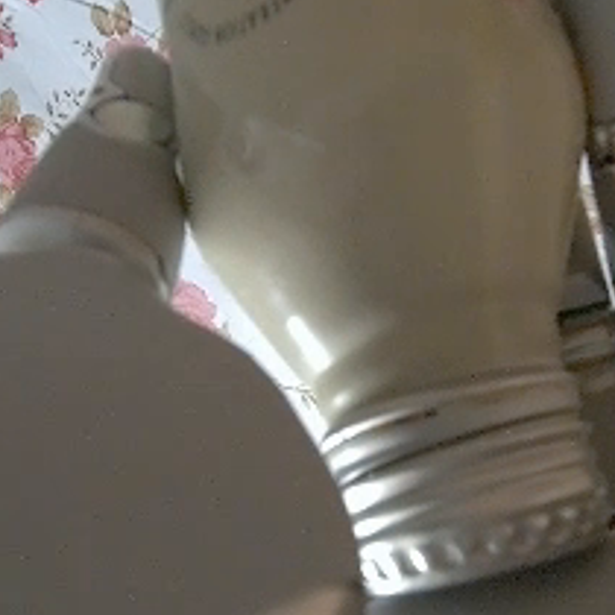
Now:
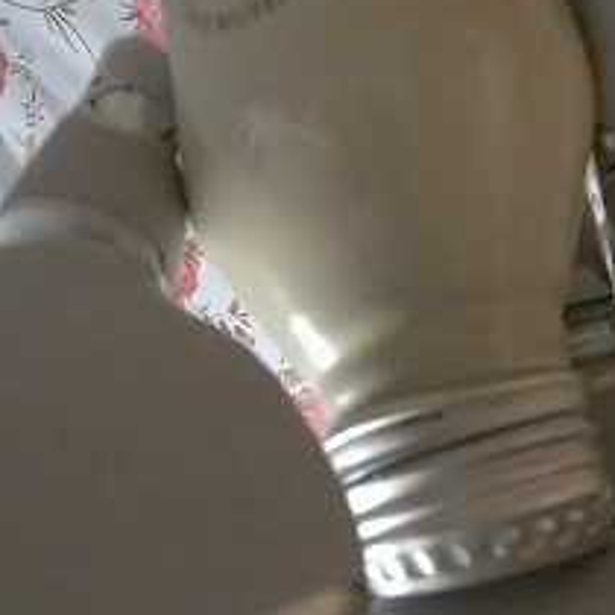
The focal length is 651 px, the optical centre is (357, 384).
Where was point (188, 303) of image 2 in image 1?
hidden
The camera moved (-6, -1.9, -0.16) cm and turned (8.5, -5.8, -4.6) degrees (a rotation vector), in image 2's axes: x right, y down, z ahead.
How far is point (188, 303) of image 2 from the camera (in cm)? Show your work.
Match in image 1: hidden, so can't triangulate
Depth ≈ 67.3 cm
